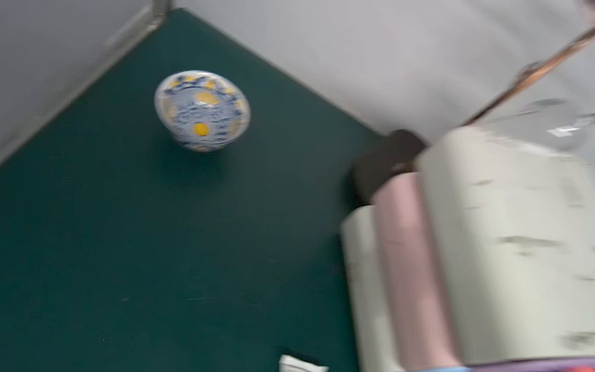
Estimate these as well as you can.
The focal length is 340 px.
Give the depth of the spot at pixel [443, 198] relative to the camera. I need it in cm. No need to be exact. 33
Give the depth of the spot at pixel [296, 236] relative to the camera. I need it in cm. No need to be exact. 48
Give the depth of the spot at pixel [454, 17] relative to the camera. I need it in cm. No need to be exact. 51
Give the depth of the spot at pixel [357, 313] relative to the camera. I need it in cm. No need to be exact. 41
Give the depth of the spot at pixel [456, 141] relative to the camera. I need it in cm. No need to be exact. 34
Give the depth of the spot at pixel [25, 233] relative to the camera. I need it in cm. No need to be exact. 34
